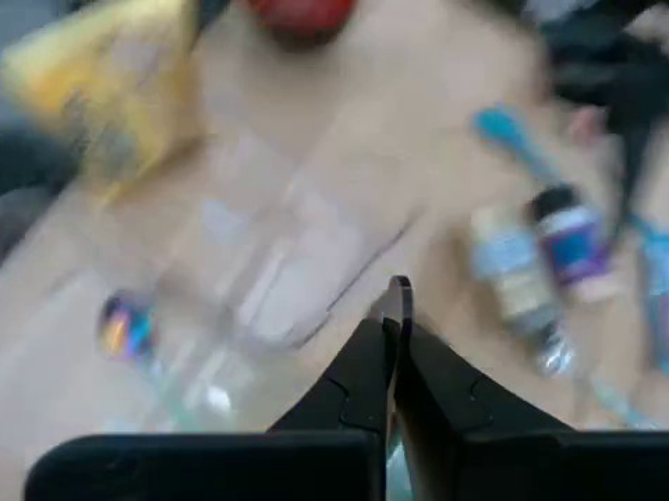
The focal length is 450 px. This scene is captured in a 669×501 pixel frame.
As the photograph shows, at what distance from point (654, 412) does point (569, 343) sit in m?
0.101

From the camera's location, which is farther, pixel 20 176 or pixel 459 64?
pixel 459 64

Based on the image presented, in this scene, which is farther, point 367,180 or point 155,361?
point 367,180

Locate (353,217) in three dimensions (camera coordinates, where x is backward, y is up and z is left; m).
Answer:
(-0.424, 0.031, -0.018)

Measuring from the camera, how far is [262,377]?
364mm

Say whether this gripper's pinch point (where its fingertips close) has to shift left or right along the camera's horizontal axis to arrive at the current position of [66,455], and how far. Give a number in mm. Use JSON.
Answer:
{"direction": "left", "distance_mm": 33}

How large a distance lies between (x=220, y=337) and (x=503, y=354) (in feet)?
0.817

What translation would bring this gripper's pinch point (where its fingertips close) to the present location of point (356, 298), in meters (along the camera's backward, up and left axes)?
(-0.290, -0.022, -0.007)

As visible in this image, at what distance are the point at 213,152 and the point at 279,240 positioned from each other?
4.10 inches

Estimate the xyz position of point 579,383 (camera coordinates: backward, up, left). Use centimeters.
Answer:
(-40.7, -12.2, -22.4)

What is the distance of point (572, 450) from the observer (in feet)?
0.114

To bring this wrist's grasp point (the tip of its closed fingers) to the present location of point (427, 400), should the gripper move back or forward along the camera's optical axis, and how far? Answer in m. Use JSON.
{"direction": "back", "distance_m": 0.038}

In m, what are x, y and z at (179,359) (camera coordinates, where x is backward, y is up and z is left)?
(-0.358, -0.087, 0.123)

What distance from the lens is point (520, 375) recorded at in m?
0.400

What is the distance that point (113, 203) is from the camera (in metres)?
0.389

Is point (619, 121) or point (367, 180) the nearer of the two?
point (619, 121)

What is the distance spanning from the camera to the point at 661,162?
510 mm

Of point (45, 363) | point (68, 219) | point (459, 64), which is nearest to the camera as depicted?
point (45, 363)

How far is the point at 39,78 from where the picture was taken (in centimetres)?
27.2

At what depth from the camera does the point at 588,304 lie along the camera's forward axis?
1.314 feet

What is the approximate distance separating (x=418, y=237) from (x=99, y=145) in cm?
27.6

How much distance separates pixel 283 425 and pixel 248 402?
0.316m

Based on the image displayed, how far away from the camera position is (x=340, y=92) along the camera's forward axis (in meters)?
0.466

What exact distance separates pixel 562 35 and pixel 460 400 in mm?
208

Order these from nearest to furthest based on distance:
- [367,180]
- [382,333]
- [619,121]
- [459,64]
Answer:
[382,333]
[619,121]
[367,180]
[459,64]

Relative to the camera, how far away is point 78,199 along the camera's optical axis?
0.385 metres

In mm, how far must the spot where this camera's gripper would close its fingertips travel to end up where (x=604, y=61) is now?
177
